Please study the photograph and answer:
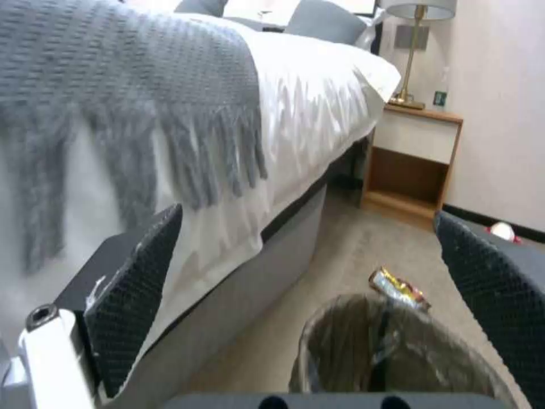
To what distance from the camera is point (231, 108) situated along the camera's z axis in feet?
1.291

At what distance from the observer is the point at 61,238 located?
21.7 centimetres

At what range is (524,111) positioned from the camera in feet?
4.312

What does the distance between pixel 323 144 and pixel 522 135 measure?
4.085 feet

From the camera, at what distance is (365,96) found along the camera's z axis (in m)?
1.130

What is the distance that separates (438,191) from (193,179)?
1524 mm

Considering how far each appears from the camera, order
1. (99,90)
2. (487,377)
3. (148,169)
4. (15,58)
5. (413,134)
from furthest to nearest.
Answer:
(413,134)
(487,377)
(148,169)
(99,90)
(15,58)

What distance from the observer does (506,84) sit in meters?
1.323

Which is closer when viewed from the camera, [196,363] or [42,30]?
[42,30]

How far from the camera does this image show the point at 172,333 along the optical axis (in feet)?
1.651

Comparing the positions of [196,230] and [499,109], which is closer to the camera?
[196,230]

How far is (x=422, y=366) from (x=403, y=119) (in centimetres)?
107.5

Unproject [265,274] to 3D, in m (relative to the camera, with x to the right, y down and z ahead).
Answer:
(-0.013, 0.139, 0.744)

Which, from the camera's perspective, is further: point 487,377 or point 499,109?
point 499,109

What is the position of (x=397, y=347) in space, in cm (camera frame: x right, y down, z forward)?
(19.8, 16.7, 43.0)

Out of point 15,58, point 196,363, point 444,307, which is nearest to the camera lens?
point 15,58

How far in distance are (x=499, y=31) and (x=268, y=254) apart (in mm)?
1425

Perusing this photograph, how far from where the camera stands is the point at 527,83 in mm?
1289

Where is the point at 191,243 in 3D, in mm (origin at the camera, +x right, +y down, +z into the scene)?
(-99, 36, 345)

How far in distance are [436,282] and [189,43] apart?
1051mm

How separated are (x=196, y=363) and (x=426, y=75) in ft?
4.996

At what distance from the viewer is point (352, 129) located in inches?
41.11

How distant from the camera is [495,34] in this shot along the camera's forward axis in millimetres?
1304
